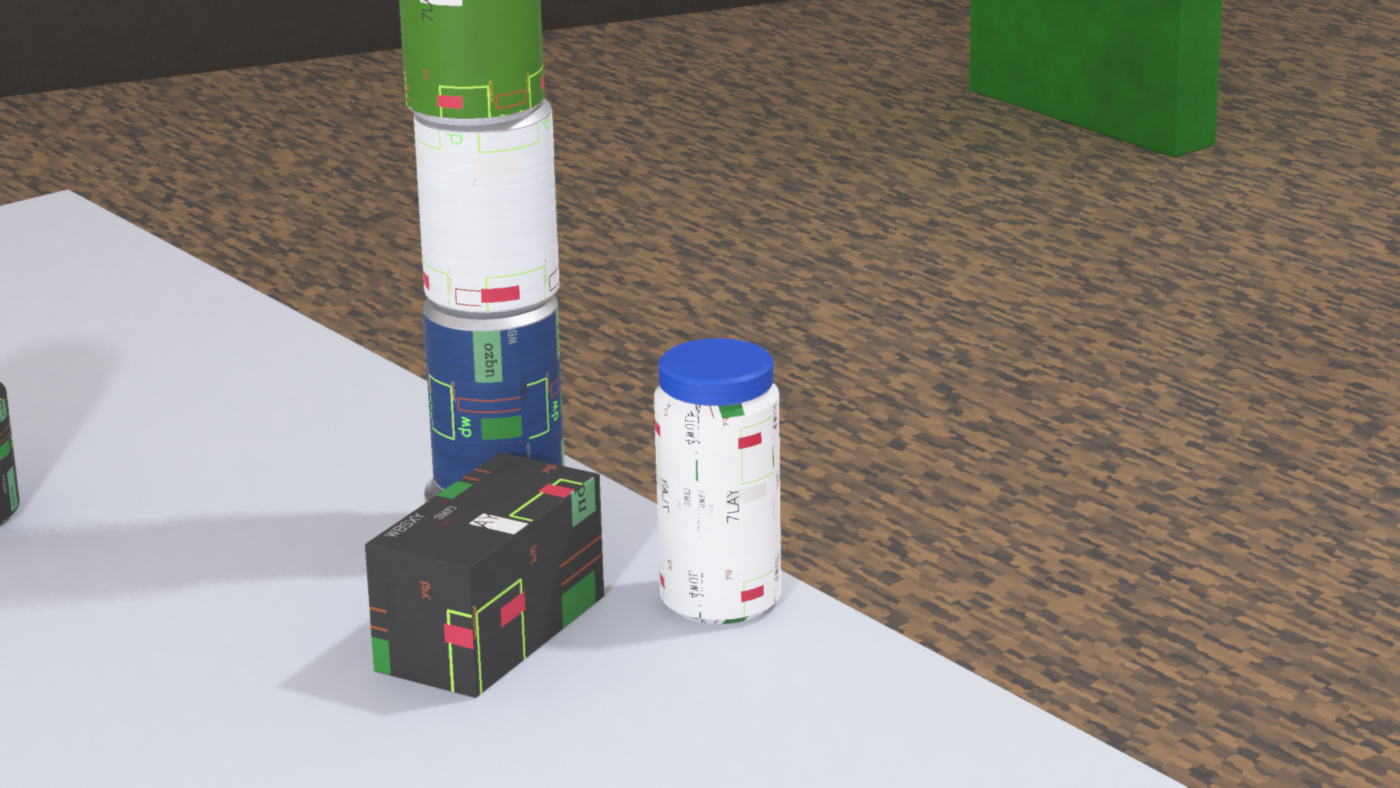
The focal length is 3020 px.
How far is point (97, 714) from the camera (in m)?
1.532
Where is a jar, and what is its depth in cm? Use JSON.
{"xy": [718, 480], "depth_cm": 156.9}
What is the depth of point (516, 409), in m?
1.647
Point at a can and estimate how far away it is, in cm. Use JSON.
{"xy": [492, 388], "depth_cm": 163.9}
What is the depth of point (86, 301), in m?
2.069
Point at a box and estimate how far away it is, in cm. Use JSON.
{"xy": [485, 573], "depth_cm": 152.4}
